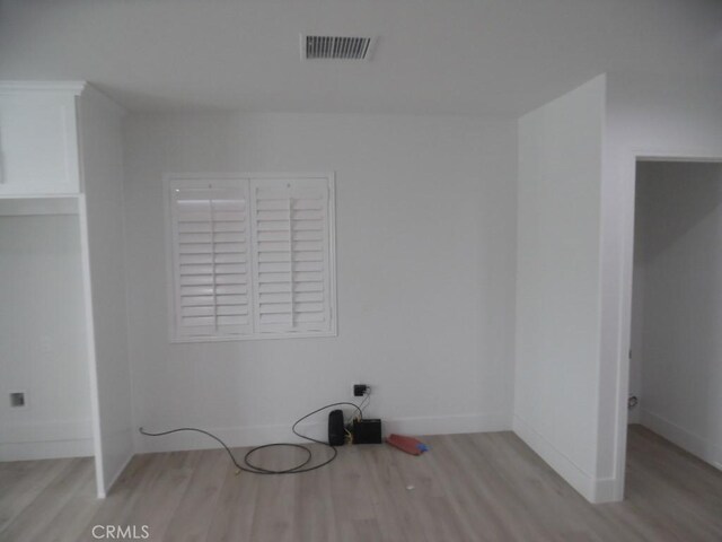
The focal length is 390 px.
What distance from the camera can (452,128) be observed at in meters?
3.03

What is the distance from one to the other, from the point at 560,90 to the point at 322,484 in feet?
9.71

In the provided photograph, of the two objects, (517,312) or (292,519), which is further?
(517,312)

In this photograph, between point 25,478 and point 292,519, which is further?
point 25,478

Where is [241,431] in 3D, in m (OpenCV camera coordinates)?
(-0.91, 1.23, 2.98)

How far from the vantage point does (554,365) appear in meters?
2.70

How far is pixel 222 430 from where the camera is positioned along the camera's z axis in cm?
297

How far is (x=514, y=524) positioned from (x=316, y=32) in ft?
8.89

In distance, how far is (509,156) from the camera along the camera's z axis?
10.2ft

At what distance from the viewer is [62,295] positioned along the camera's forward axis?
9.19 ft

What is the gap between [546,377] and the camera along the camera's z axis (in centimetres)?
279

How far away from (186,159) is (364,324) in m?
1.81

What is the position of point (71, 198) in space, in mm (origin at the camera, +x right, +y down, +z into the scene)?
(-1813, -456, 2441)

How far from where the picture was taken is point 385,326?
3074mm

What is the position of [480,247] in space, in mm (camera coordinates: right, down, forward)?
(951, -185, 3113)

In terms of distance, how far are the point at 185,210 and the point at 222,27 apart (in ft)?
4.86

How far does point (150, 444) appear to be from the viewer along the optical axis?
292 cm

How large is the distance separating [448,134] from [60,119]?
8.35ft

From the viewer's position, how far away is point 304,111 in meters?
2.86

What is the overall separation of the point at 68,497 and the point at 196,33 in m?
2.78

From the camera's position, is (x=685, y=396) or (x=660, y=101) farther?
(x=685, y=396)
